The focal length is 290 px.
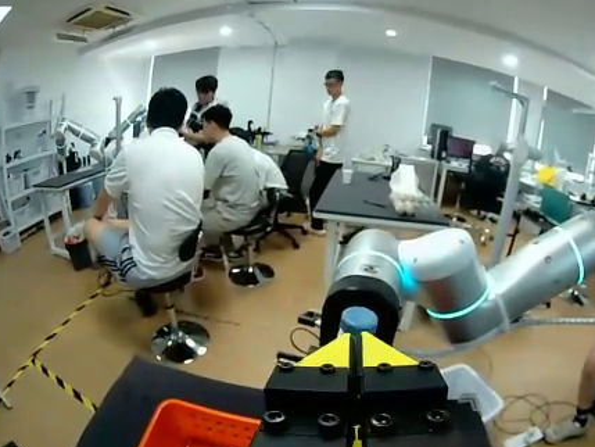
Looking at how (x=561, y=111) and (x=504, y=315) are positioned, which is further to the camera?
(x=561, y=111)

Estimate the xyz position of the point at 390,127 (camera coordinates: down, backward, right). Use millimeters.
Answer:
(-1621, -4547, 1503)

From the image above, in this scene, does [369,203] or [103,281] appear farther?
[103,281]

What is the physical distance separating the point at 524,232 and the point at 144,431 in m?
4.53

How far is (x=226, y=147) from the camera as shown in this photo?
6.127 feet

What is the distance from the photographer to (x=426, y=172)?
14.106 feet

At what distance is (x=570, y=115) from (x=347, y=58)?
4.62 metres

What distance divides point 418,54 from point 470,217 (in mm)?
2844

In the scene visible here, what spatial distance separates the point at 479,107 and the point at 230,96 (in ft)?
14.54

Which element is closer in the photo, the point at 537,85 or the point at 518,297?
the point at 518,297

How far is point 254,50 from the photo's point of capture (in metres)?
4.52

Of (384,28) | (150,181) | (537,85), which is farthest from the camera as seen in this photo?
(537,85)

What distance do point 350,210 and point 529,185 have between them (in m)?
3.97

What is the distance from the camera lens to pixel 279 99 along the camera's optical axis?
15.442ft

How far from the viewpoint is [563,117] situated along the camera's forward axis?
12.183 ft

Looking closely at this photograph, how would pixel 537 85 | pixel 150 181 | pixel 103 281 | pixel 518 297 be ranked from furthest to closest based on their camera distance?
1. pixel 537 85
2. pixel 103 281
3. pixel 150 181
4. pixel 518 297

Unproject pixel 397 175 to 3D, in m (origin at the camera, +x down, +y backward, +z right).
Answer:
(-0.332, -1.923, 0.679)

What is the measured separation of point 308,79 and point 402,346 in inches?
170.31

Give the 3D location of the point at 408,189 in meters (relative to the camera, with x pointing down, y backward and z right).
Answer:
(-0.210, -1.698, 0.671)

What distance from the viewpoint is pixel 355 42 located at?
398.4 centimetres

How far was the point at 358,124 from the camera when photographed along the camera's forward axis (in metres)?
4.61

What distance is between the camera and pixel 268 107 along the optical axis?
188.80 inches

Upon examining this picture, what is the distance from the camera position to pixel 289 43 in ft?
14.24
